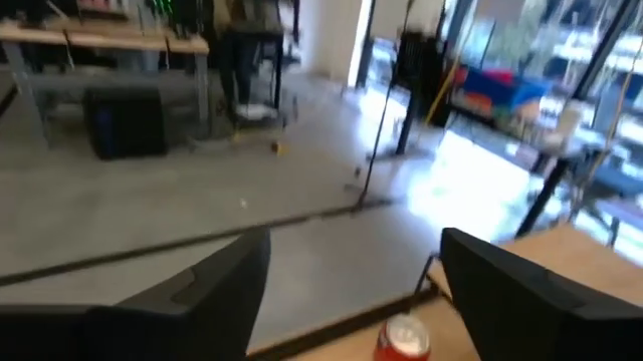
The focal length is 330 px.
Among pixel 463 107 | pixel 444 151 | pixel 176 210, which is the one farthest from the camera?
pixel 444 151

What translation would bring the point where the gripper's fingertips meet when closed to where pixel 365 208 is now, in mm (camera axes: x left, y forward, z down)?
(-294, 2318, 161)

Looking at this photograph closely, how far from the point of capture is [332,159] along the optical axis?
3.020 metres

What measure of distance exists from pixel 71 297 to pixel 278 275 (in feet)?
3.042

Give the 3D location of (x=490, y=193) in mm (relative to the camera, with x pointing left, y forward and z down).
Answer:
(-1511, 2940, 83)

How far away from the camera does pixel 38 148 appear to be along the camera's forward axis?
7.874 ft

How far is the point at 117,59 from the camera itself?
2.392 metres

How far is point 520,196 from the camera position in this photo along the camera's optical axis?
9.719ft

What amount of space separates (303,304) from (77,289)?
1033 mm

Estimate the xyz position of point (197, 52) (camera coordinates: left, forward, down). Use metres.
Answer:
(0.991, 2.523, -1.027)

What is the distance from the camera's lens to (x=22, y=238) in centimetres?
165.5

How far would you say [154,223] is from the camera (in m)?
1.915

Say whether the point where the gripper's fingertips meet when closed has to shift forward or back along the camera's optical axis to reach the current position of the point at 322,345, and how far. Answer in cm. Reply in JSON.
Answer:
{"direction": "forward", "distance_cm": 39.2}

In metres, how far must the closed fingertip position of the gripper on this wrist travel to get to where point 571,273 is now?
0.564

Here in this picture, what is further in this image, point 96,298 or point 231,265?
point 96,298

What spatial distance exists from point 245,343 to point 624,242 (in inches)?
135.72

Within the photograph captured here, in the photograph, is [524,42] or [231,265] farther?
[524,42]

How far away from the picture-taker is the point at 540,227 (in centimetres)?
246.7

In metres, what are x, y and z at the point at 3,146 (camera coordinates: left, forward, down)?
(2.346, 2.357, -0.272)

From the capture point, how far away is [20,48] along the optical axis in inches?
81.69

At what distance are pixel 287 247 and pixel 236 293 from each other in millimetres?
1902

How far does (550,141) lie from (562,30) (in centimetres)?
163.6

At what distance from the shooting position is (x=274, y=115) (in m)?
3.466

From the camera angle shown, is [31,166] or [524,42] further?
[524,42]

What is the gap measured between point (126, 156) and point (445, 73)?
2494mm

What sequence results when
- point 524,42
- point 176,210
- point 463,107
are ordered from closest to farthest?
point 176,210, point 463,107, point 524,42

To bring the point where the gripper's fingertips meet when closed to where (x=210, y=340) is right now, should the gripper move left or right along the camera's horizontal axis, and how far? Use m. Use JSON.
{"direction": "left", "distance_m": 0.033}
